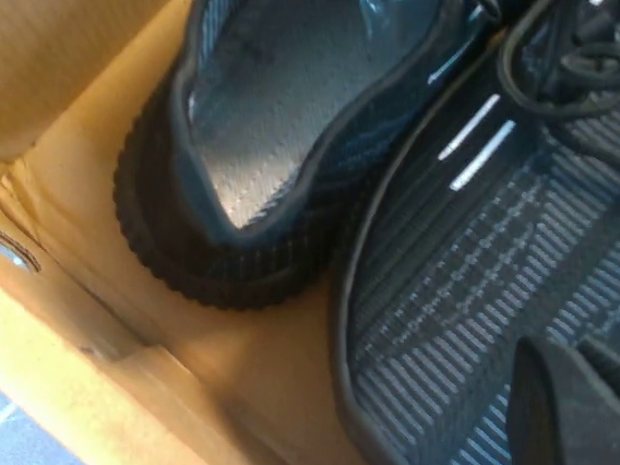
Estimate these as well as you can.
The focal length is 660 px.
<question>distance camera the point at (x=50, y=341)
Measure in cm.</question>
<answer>About 13.2 cm.</answer>
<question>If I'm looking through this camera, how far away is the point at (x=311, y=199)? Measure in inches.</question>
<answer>About 7.2 in.</answer>
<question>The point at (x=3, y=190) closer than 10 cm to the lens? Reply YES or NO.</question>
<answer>NO.</answer>
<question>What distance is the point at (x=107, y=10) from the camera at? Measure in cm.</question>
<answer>About 23.6 cm.</answer>
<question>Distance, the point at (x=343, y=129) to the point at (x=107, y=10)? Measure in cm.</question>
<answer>About 10.8 cm.</answer>
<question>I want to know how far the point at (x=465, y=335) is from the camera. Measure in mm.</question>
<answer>About 159 mm.</answer>
